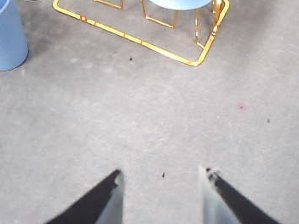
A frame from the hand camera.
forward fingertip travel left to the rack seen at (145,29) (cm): 41.9
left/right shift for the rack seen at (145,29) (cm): 3.0 left
